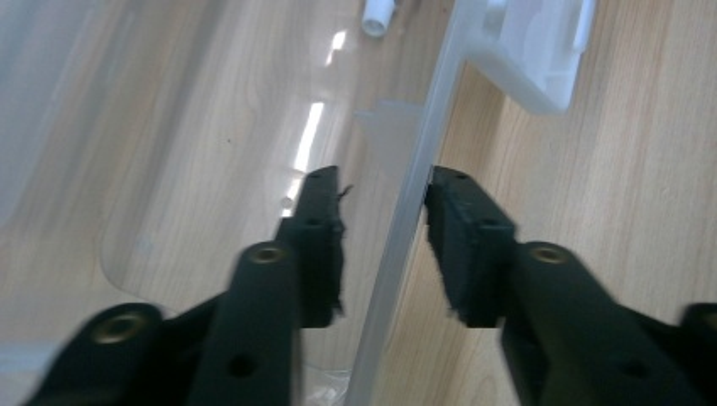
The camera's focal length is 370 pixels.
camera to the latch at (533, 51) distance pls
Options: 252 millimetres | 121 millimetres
121 millimetres
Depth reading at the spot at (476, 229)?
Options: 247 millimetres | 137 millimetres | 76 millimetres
76 millimetres
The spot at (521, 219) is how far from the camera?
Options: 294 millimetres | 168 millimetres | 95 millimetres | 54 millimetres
168 millimetres
